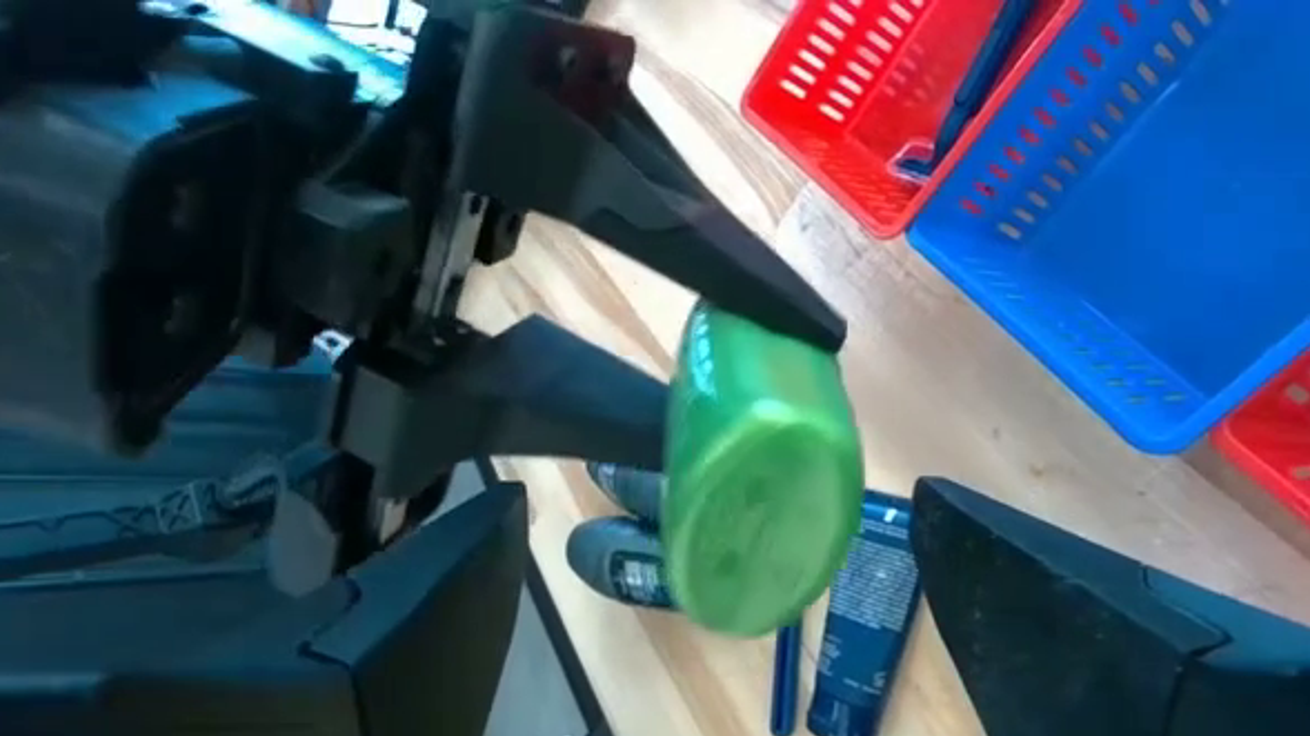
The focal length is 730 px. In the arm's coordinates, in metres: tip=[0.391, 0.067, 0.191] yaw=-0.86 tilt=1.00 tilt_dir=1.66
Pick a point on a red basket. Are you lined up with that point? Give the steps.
Red basket: at (1299, 436)
Spot straight below the gripper: (736, 522)
Offset right in the image ≈ 0.034 m
Offset up in the image ≈ 0.021 m
Image right, in the arm's axes = (cos(yaw), sin(yaw)) = (cos(-0.86), sin(-0.86)) = (0.652, -0.758)
Image up, in the arm's axes = (-sin(yaw), cos(yaw)) = (0.758, 0.652)
Move = offset right * image right + offset up * image up = 0.034 * (0.652, -0.758) + 0.021 * (0.758, 0.652) = (0.038, -0.012) m
Goal = tip + move = (0.391, 0.067) + (0.038, -0.012) = (0.429, 0.055) m
Length of the move = sqrt(0.038^2 + (-0.012)^2) = 0.040 m
Lined up (within 0.02 m)? 0.040 >= 0.02, so no
